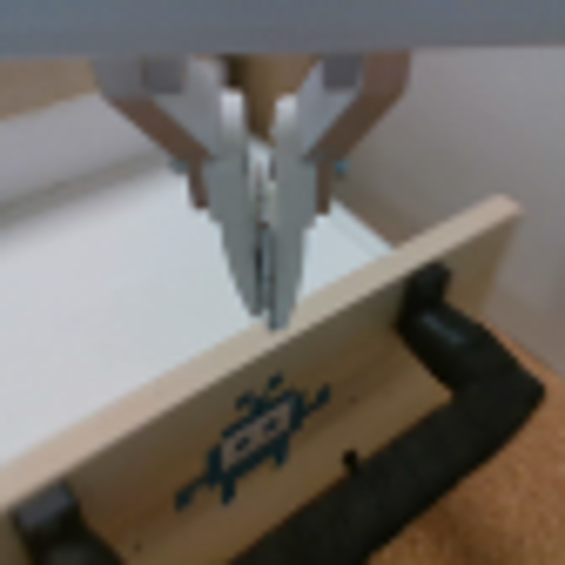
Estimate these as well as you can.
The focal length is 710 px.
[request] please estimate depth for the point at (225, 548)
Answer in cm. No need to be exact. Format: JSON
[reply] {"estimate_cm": 37}
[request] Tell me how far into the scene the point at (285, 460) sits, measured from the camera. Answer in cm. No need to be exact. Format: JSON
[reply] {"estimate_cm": 36}
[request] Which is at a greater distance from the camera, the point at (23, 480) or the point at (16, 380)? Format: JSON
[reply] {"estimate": "point at (16, 380)"}
